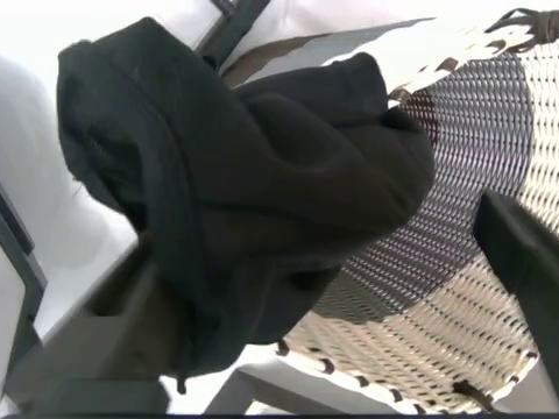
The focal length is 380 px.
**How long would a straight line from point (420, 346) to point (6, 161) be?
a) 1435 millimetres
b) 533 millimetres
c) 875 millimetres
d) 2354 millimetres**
b

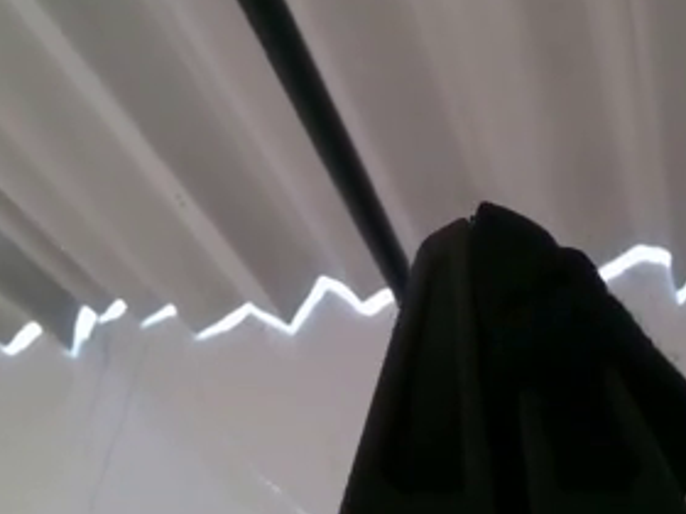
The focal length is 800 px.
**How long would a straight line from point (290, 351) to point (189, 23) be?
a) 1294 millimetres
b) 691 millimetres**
b

